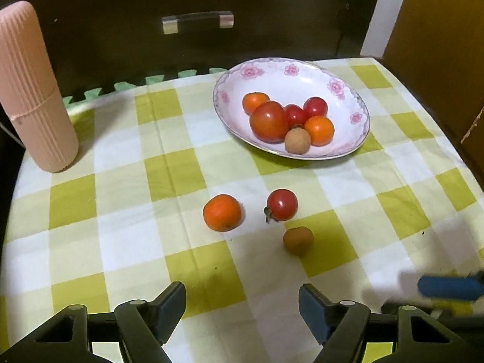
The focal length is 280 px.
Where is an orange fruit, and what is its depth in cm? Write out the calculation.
Pixel: (222, 213)
Opposite edges: (205, 222), (239, 204)
Size in pixels = sqrt((239 - 205)**2 + (222 - 204)**2) = 38 px
Actual size ~ 3.3 cm
Distance from the camera = focal length * actual size / size in pixels = 280 * 3.3 / 38 = 24.3 cm
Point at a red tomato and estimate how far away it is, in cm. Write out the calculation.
Pixel: (268, 122)
Opposite edges: (251, 129), (287, 117)
Size in pixels = sqrt((287 - 251)**2 + (129 - 117)**2) = 38 px
Actual size ~ 3.9 cm
Distance from the camera = focal length * actual size / size in pixels = 280 * 3.9 / 38 = 28.7 cm
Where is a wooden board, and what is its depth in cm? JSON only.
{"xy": [448, 38], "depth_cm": 52.7}
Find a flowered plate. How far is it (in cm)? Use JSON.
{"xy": [287, 79], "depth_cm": 34.5}
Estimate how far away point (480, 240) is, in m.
0.266
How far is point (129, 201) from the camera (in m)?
0.257
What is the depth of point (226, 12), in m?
0.292
